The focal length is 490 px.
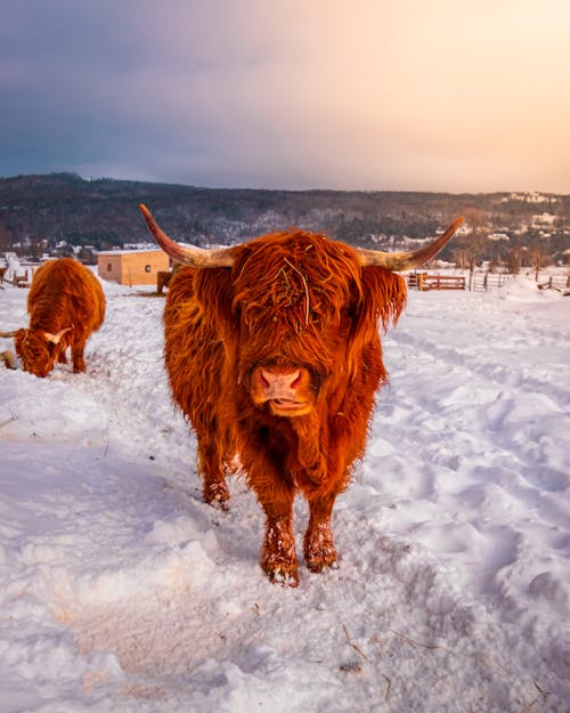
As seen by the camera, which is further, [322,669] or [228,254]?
[228,254]

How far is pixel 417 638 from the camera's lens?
2.27 meters

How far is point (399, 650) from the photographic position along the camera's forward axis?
7.19ft

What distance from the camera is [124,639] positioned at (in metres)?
2.04

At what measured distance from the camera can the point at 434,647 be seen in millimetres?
2197

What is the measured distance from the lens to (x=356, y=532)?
3.12 m

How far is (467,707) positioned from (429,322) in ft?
42.8

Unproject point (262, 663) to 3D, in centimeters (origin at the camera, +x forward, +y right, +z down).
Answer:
(194, -9, 122)

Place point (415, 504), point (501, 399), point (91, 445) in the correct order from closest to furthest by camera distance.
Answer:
point (415, 504), point (91, 445), point (501, 399)

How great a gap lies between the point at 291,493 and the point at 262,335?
1.04 metres

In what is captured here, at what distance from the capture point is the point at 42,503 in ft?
9.56

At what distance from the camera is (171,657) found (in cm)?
201

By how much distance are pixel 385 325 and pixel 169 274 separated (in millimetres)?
26581

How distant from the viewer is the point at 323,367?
212cm

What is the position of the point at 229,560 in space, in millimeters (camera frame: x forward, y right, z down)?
(2805, -319, 1176)

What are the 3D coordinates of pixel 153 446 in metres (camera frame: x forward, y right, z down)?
(4.88, -1.32, 0.90)

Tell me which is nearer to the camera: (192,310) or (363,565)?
(363,565)

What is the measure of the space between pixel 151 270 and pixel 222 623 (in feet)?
150

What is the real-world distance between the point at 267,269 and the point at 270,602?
5.51 ft

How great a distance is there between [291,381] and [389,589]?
1398mm

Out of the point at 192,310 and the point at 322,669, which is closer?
the point at 322,669

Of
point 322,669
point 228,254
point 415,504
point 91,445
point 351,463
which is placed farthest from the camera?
point 91,445

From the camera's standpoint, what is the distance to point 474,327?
1279cm
